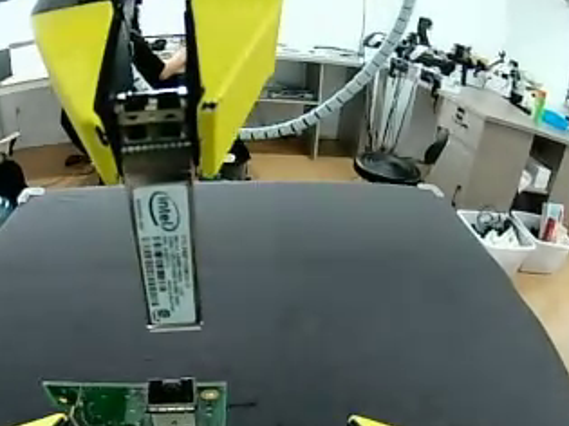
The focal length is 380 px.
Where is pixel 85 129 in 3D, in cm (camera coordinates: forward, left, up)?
(9.0, 5.1, 2.4)

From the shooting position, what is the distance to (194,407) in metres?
0.109

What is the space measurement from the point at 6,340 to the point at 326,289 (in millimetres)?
325

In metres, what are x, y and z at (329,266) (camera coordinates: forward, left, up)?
(0.421, -0.051, -0.058)

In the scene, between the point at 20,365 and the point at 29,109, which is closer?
the point at 20,365

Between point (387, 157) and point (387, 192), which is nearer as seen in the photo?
point (387, 192)

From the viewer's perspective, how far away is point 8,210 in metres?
1.251

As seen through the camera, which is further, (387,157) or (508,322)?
(387,157)

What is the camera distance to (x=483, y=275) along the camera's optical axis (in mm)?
445

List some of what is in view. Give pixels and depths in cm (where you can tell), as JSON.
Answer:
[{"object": "optical module", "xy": [156, 132], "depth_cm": 9.3}, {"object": "green circuit board", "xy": [136, 416], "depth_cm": 11.6}, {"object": "white label", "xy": [167, 273]}]

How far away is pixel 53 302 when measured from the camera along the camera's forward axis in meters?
0.323

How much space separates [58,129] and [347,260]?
9.792ft

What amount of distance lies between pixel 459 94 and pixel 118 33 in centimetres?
211.3

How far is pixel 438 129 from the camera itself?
1.956 m

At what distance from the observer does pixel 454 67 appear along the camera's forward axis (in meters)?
1.814

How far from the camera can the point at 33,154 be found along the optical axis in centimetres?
260.5

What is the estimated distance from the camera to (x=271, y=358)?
0.304 metres

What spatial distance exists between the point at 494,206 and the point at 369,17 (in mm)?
1680
